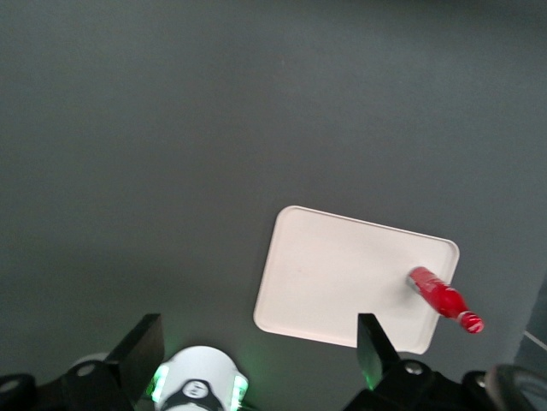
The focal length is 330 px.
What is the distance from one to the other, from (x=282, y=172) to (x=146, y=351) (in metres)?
0.51

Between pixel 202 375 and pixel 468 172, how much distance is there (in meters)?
0.65

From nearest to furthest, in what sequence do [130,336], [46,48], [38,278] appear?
[130,336] → [46,48] → [38,278]

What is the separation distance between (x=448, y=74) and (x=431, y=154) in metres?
0.15

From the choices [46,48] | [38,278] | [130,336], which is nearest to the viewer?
[130,336]

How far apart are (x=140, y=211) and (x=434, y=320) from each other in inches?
24.89

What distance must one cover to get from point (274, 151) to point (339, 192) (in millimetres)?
145

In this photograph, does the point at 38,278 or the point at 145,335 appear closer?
the point at 145,335

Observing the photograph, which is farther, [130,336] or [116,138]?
[116,138]

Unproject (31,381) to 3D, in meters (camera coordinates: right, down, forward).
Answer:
(-0.071, 0.051, 0.095)

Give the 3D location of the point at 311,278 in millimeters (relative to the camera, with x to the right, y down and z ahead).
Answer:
(67, 144, 651)

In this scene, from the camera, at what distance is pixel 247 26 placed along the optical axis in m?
0.57

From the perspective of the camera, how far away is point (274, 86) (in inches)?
23.12

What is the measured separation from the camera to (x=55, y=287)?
2.047ft

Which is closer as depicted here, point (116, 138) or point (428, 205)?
point (116, 138)

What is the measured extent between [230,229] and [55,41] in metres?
0.44

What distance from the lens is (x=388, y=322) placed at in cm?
68.0

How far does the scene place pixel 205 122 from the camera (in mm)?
590

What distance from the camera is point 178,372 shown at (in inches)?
24.43

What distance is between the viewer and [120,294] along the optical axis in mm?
635

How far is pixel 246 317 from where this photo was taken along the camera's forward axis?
65.9cm

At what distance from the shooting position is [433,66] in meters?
0.60

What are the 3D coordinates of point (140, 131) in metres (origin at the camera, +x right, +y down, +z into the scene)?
(-0.244, -0.133, 0.585)
